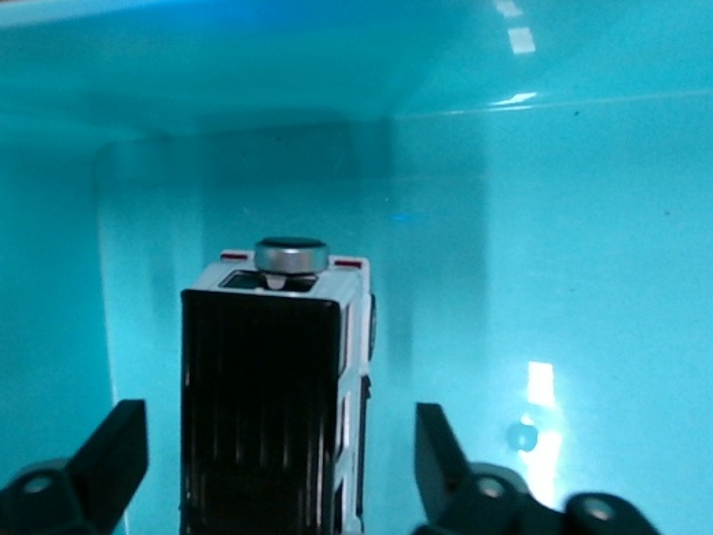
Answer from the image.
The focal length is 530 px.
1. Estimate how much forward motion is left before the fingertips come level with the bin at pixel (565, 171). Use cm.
1.3 cm
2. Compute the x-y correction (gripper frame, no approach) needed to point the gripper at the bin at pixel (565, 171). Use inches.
right 3.5 in, then up 3.0 in
